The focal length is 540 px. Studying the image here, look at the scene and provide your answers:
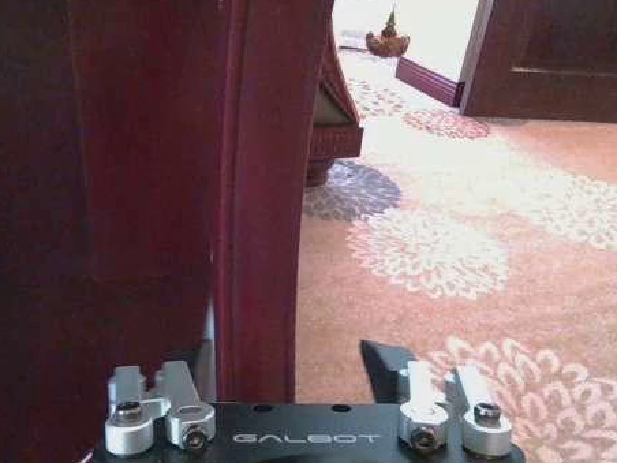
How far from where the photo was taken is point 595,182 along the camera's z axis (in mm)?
1560

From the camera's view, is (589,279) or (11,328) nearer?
(11,328)

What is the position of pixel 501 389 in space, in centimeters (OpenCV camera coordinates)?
(27.9, 23.0, 79.8)

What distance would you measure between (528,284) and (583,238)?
0.292 metres

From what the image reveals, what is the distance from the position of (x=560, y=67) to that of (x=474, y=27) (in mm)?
337

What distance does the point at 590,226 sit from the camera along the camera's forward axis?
131.9 cm

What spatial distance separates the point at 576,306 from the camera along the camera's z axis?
39.98 inches

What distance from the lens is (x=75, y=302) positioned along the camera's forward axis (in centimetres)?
74.4

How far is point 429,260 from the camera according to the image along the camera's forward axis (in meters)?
1.091

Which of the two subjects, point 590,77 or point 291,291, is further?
point 590,77

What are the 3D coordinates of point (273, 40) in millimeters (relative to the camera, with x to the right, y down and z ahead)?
(-23, -122, 341)

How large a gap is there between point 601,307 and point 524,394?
1.068 feet

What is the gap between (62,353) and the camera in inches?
26.23

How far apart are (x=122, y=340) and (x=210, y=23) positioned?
16.98 inches

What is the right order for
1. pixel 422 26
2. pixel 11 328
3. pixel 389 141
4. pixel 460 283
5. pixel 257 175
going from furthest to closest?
pixel 422 26
pixel 389 141
pixel 460 283
pixel 11 328
pixel 257 175

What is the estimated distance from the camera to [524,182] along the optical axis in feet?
4.924

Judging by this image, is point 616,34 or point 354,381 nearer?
point 354,381

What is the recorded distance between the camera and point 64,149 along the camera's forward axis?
2.221ft

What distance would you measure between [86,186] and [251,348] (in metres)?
0.399

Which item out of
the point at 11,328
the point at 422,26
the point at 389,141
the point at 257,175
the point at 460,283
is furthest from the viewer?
the point at 422,26

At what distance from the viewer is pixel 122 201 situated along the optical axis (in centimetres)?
73.9

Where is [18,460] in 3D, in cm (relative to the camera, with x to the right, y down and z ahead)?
(-30.5, 24.2, 53.4)

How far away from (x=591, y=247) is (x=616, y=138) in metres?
0.912
